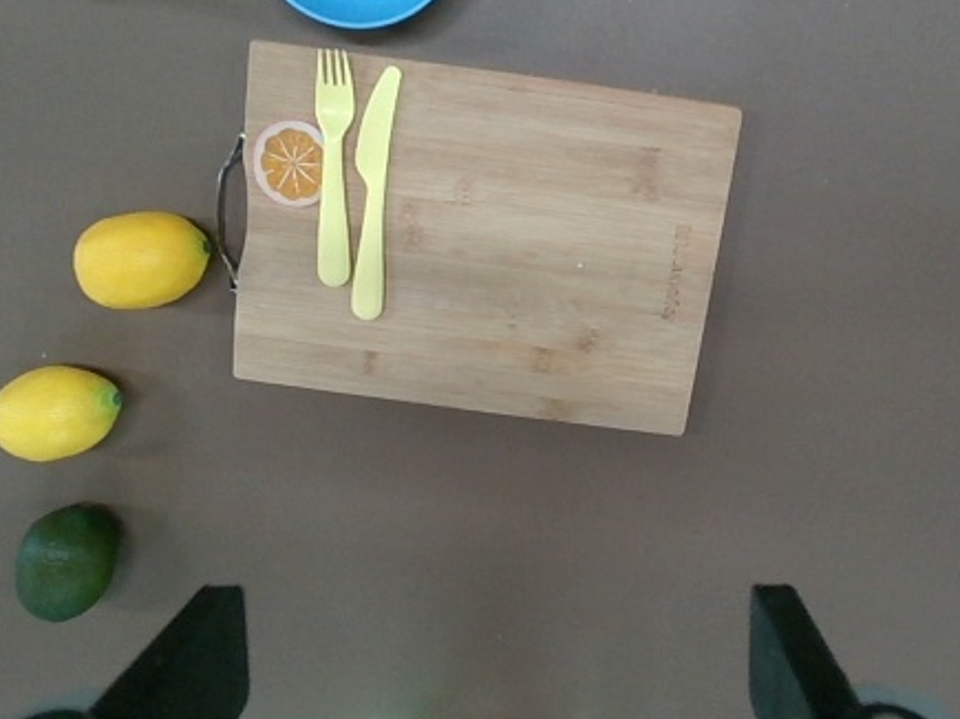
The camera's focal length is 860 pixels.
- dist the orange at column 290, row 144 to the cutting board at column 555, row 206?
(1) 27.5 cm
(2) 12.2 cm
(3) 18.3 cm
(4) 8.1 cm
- (3)
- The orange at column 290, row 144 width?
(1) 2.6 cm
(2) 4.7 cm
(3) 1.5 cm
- (2)
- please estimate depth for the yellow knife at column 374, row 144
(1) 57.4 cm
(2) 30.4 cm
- (1)
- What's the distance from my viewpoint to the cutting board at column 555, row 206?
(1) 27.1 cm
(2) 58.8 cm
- (2)
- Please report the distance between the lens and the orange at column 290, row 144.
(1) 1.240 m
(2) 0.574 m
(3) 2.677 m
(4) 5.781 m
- (2)
